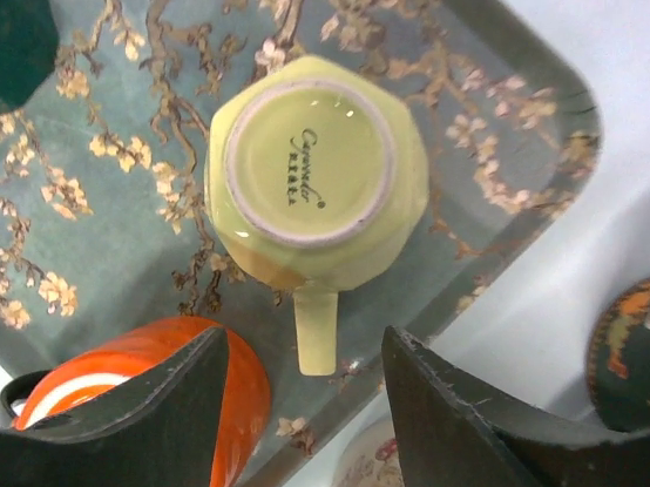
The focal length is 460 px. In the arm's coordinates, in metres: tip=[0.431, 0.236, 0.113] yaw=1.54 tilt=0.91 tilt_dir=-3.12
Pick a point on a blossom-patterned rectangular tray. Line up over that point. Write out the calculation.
Blossom-patterned rectangular tray: at (72, 235)
Where the gripper would land: (319, 319)
Gap right in the picture ≈ -0.136 m
Gap up in the picture ≈ 0.047 m
Picture right, in the arm's axes = (cos(yaw), sin(yaw)) = (cos(1.54), sin(1.54)) = (0.031, 1.000)
Picture up, in the arm's axes = (-sin(yaw), cos(yaw)) = (-1.000, 0.031)
Move = gap right × picture right + gap up × picture up = -0.136 × (0.031, 1.000) + 0.047 × (-1.000, 0.031) = (-0.051, -0.135) m
New position = tip + move = (0.431, 0.236) + (-0.051, -0.135) = (0.380, 0.101) m
Distance to move = √((-0.051)² + (-0.135)²) = 0.144 m
Already lined up (within 0.02 m)? 0.144 ≥ 0.02, so no
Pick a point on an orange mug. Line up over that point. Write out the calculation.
Orange mug: at (127, 357)
Where the gripper would land: (319, 319)
Gap right in the picture ≈ -0.066 m
Gap up in the picture ≈ -0.009 m
Picture right, in the arm's axes = (cos(yaw), sin(yaw)) = (cos(1.54), sin(1.54)) = (0.031, 1.000)
Picture up, in the arm's axes = (-sin(yaw), cos(yaw)) = (-1.000, 0.031)
Move = gap right × picture right + gap up × picture up = -0.066 × (0.031, 1.000) + (-0.009) × (-1.000, 0.031) = (0.007, -0.066) m
New position = tip + move = (0.431, 0.236) + (0.007, -0.066) = (0.438, 0.170) m
Distance to move = √(0.007² + (-0.066)²) = 0.066 m
Already lined up (within 0.02 m)? 0.066 ≥ 0.02, so no
